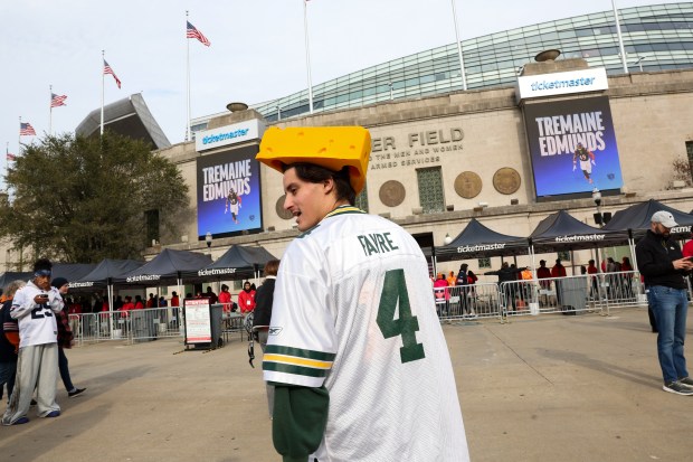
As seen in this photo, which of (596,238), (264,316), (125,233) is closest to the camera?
(264,316)

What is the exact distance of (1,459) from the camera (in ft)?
14.4

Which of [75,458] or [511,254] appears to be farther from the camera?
[511,254]

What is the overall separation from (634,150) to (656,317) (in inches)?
949

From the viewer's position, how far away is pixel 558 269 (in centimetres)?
1641

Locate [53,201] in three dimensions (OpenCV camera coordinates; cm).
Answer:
(-1852, -183, 2830)

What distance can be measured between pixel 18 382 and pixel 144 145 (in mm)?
28260

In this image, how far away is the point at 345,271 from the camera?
1.37m

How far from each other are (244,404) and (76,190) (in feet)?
93.0

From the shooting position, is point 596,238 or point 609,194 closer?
point 596,238

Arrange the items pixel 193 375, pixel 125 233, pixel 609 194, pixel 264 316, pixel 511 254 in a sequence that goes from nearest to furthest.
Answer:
1. pixel 264 316
2. pixel 193 375
3. pixel 511 254
4. pixel 609 194
5. pixel 125 233

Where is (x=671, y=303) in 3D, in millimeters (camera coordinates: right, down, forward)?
(3811, 853, 5262)

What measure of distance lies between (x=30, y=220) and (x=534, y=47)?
55.3 meters

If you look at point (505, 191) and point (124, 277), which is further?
point (505, 191)

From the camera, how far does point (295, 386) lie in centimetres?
126

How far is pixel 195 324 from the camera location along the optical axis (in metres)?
12.4

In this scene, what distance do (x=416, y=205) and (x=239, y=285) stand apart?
39.5 ft

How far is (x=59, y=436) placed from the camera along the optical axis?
200 inches

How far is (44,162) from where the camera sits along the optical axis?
92.5 feet

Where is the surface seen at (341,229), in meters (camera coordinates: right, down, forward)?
(-0.02, 0.00, 1.44)

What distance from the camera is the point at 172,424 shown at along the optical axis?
520 centimetres

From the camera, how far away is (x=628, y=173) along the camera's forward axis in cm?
2508

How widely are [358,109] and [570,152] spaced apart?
1265 centimetres
